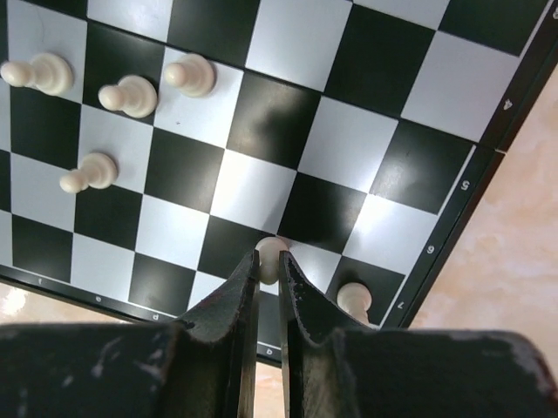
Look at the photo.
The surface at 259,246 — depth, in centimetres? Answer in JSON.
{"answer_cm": 15.4}

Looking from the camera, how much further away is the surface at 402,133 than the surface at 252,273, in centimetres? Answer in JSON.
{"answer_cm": 2.2}

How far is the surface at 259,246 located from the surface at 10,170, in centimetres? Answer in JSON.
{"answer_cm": 12.1}

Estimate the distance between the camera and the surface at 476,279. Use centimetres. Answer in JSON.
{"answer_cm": 17.3}

